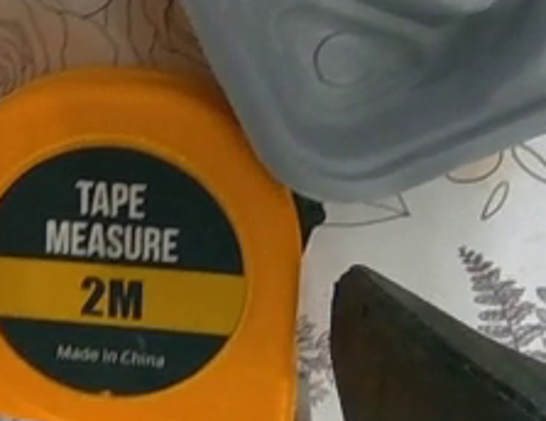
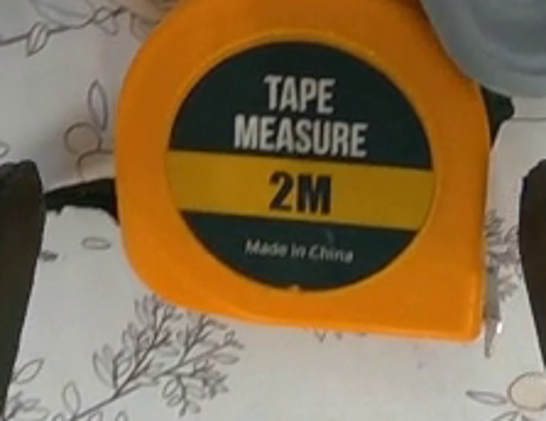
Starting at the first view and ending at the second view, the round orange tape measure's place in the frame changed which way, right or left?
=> right
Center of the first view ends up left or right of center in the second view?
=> right
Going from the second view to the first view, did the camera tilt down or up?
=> up
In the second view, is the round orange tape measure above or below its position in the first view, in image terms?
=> above
